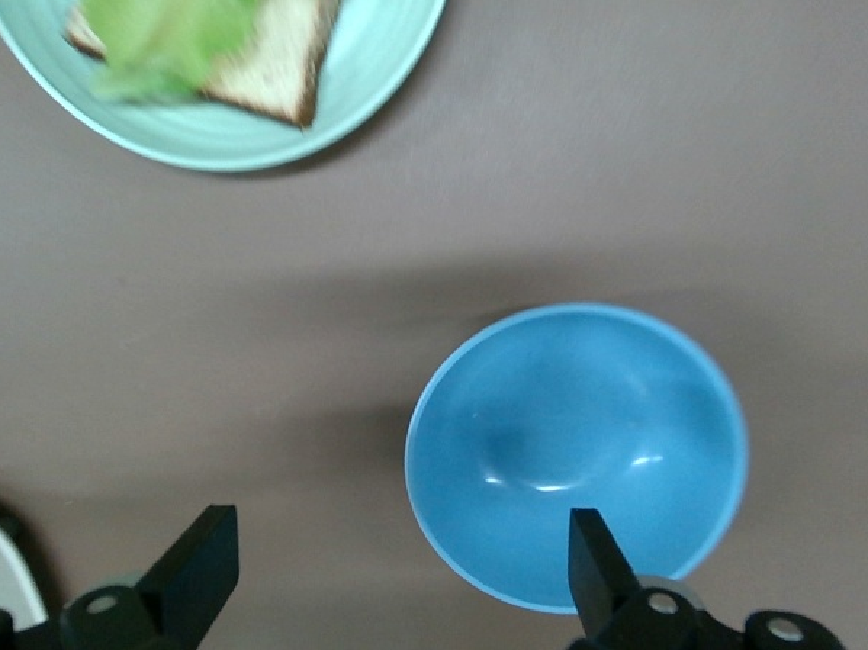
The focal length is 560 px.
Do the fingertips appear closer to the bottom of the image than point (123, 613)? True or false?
False.

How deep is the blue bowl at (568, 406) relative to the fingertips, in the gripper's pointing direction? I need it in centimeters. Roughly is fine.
10 cm in the pointing direction.

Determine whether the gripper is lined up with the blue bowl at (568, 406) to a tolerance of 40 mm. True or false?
false

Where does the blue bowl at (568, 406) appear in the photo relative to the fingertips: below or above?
In the photo, the blue bowl at (568, 406) is above the fingertips.

